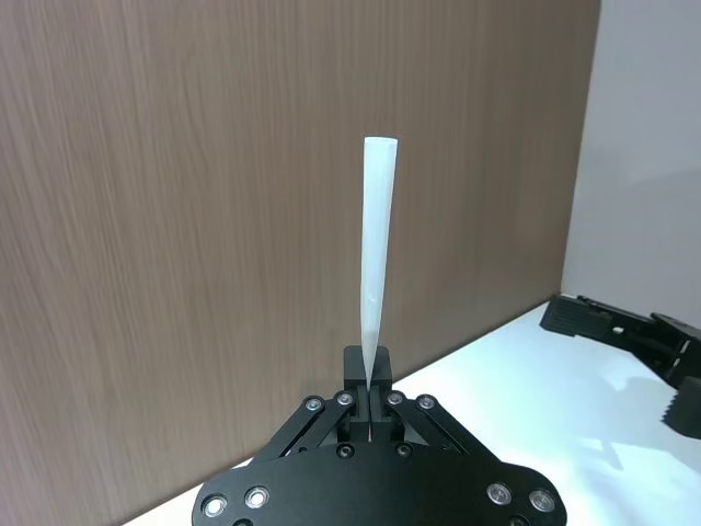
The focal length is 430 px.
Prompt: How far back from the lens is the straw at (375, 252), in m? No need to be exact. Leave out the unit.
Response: 0.15

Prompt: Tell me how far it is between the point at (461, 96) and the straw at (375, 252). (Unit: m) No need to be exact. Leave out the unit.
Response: 0.43

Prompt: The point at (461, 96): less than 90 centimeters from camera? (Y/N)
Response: Y

